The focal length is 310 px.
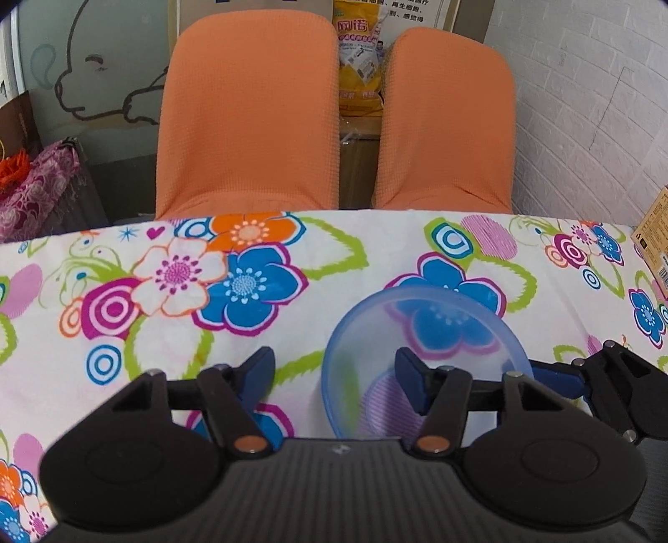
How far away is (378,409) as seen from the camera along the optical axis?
0.14m

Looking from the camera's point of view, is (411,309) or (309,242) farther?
(309,242)

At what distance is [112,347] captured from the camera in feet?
0.48

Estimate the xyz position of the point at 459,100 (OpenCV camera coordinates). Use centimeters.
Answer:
(26.1, -40.4, 58.9)

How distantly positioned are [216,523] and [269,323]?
14.2 centimetres

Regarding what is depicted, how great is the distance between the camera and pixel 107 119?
0.83 meters

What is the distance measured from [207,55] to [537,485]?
67.4 cm

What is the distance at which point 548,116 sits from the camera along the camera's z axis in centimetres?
65.3

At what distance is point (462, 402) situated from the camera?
78 millimetres

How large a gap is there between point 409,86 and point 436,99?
0.07m

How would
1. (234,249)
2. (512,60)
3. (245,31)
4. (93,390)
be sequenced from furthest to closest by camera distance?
(512,60)
(245,31)
(234,249)
(93,390)

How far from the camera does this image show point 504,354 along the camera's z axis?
126 mm

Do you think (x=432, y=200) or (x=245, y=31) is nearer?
(x=245, y=31)

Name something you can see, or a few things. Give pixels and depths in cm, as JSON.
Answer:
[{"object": "flowered cloth", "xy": [375, 250], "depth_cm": 22.4}]

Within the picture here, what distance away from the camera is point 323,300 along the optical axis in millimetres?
190

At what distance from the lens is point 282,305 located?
0.605 feet

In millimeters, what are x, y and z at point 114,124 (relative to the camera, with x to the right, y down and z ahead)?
(-909, -606, 860)

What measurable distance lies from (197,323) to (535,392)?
171 millimetres
